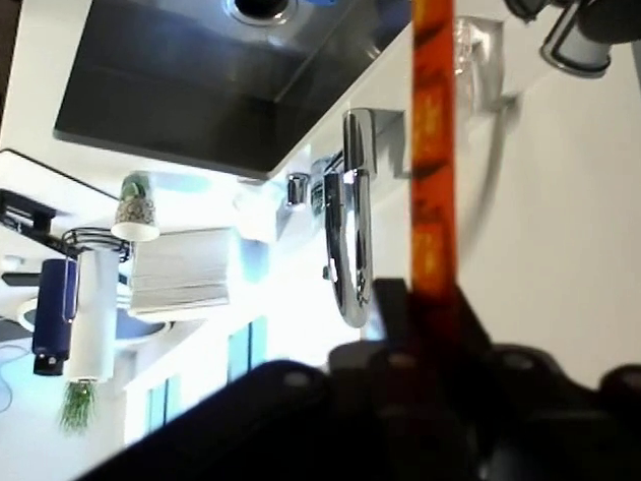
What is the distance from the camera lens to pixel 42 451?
2.592 m

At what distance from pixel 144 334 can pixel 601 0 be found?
1970 millimetres

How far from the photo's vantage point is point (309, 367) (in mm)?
123

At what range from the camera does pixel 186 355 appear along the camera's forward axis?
7.065 feet

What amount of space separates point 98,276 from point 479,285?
887 millimetres

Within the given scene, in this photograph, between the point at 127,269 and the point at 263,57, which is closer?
the point at 263,57

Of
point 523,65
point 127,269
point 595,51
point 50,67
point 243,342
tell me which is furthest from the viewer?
point 243,342

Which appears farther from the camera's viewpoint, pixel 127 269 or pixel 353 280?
pixel 127 269

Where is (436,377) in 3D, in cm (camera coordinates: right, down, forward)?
(1.9, 2.3, 12.4)

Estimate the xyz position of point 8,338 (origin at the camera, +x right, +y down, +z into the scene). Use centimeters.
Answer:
(-101.7, 31.8, 237.0)

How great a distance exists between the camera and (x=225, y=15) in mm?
1210

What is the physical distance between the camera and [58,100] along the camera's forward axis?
111.2 cm

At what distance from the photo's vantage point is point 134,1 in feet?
3.868

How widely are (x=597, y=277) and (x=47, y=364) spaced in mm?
1231

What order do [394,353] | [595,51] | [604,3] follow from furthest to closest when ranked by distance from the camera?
[595,51]
[604,3]
[394,353]

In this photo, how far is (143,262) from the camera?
1.521m

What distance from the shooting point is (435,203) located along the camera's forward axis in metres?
0.148

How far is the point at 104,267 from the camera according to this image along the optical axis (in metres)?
1.562

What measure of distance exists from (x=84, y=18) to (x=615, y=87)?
638 millimetres

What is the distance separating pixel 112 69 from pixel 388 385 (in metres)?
1.292

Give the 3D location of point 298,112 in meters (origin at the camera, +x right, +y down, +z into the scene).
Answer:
(-0.041, -0.227, 1.325)

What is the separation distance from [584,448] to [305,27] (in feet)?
3.939

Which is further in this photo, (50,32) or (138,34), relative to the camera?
(138,34)
